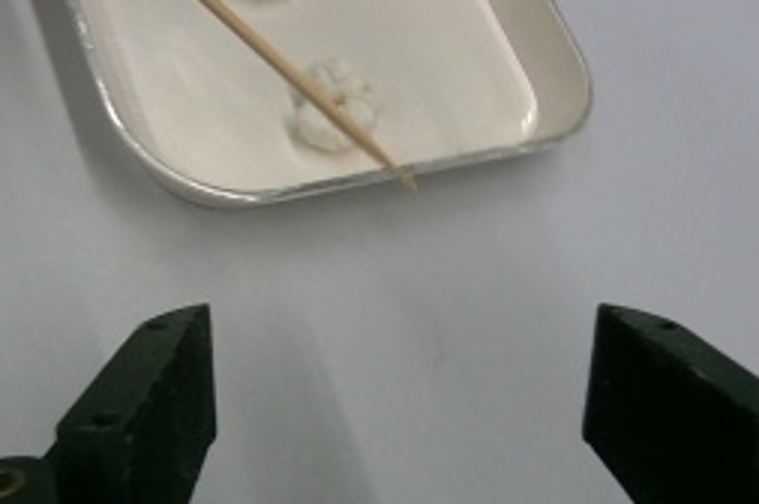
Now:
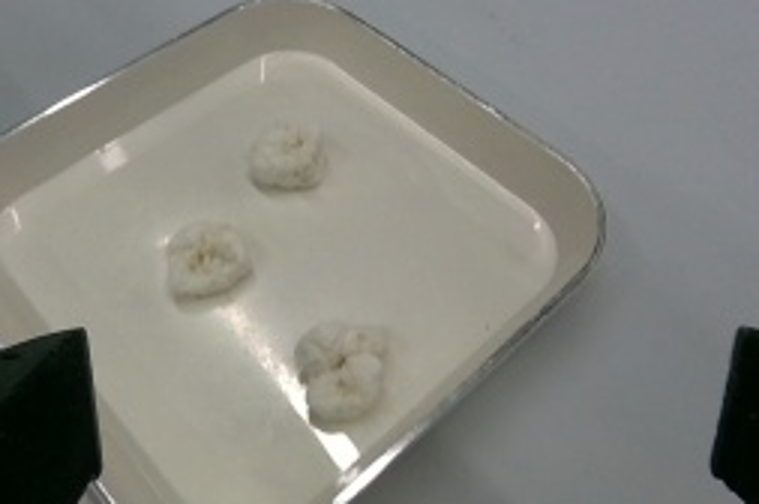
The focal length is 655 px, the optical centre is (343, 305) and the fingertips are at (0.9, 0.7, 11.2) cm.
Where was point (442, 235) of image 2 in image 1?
[454, 61]
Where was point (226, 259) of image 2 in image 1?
out of view
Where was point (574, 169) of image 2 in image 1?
[580, 59]
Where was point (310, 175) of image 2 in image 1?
out of view
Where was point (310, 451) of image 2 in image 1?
[279, 156]
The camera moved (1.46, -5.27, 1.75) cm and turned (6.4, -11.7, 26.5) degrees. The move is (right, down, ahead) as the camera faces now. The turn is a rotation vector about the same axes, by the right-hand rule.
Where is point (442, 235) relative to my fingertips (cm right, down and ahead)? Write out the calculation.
In image 1: (454, 61)
Lens distortion: small
Without the rotation = (454, 61) rotated by (-6.4, 11.7, -26.5) degrees = (479, 78)
Shift in y = 78 − 235 = -157 px
Pixels from centre = 78 − 305 = -227 px
Depth = (focal length × move down − pixels from centre × move ahead) / shift = (655 × (-5.27) − (-227) × 1.75) / (-157) = (-3451.85 − (-397.25)) / (-157) = -3054.6 / (-157) = 19.5 cm
Right of the camera = (x − centre x) × depth / focal length = (442 − 343) × 19.5 / 655 = 2.9 cm
Down from the camera = (y − centre y) × depth / focal length = (235 − 305) × 19.5 / 655 = -2.1 cm
From the fingertips = (right, down, depth) − fingertips = (2.9, -2.1, 19.5) − (0.9, 0.7, 11.2) = (2.0, -2.8, 8.3) cm
If I closed now, would that point be between the fingertips? no
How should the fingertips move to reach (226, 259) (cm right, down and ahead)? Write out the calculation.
In image 1: out of view, so can't triangulate
Depth ≈ 18.0 cm
Right of the camera = (x − centre x) × depth / focal length = (226 − 343) × 18.0 / 655 = -3.2 cm
Down from the camera = (y − centre y) × depth / focal length = (259 − 305) × 18.0 / 655 = -1.3 cm
From the fingertips = (right, down, depth) − fingertips = (-3.2, -1.3, 18.0) − (0.9, 0.7, 11.2) = (-4.1, -2.0, 6.8) cm
If I closed now, would that point be between the fingertips? no
